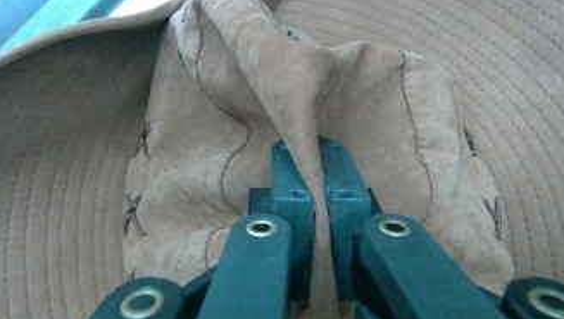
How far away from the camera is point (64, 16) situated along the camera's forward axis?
1332mm

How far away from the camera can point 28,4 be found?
138.4cm

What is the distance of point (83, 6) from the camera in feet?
4.387

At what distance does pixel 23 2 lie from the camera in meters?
1.394
